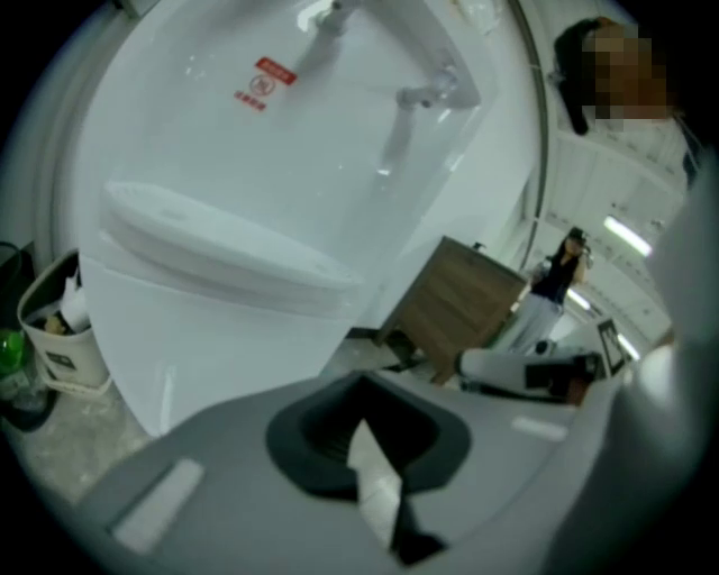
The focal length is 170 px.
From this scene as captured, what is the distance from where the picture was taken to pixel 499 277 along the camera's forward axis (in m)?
0.61

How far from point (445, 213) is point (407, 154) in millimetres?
714

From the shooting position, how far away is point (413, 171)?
0.17m

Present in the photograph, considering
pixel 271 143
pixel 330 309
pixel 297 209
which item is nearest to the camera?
pixel 271 143

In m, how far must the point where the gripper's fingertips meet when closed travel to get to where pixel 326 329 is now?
0.13

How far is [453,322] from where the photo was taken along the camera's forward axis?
72.0 cm

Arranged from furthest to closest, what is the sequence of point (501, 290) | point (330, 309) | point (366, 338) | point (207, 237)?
1. point (366, 338)
2. point (501, 290)
3. point (330, 309)
4. point (207, 237)

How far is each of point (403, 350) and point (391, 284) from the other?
56.1cm

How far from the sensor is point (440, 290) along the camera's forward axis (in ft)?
2.60

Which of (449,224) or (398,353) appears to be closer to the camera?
(449,224)

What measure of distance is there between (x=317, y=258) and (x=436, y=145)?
0.638ft

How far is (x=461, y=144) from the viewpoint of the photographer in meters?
0.15

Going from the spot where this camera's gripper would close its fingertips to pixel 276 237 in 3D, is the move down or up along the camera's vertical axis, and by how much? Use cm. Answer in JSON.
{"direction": "up", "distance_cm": 9.8}

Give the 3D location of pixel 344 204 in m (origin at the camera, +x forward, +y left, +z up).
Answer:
(0.161, 0.016, 0.084)

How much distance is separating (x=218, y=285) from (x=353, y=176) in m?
0.15

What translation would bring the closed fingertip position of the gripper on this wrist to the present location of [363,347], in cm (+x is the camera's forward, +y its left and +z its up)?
(78.9, -0.9, -27.7)

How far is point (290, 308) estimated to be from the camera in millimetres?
154

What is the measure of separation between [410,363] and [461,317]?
19.19 inches

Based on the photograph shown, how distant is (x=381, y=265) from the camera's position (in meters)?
0.20

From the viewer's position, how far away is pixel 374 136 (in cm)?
13.4

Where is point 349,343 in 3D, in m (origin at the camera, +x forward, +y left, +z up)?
(0.870, 0.054, -0.295)

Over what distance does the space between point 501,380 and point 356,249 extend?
18.4cm

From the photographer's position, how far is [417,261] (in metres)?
0.82

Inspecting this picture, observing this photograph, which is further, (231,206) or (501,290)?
(501,290)

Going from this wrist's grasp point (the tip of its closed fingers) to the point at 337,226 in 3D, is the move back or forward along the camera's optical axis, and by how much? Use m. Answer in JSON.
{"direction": "forward", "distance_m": 0.060}

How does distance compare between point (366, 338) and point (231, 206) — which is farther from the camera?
point (366, 338)

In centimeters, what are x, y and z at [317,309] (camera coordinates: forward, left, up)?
(17.8, 4.6, -2.4)
